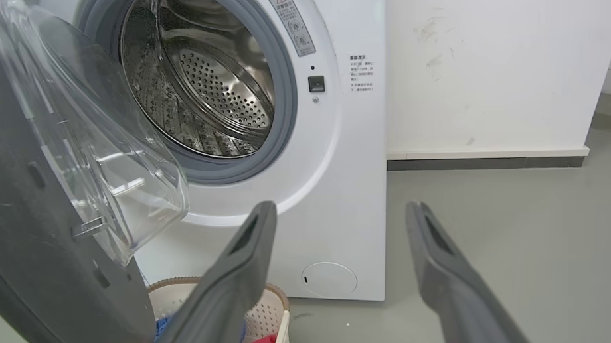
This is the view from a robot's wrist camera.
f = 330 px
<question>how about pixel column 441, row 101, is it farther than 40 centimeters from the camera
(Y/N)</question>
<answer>Y</answer>
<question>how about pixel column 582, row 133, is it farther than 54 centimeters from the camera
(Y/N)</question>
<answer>Y</answer>
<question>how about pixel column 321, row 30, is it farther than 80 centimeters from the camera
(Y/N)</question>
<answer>N</answer>
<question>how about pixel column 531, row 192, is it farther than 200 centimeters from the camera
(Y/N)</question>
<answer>N</answer>
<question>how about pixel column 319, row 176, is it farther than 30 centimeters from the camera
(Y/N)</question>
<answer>Y</answer>
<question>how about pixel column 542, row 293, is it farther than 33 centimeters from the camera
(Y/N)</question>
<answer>Y</answer>
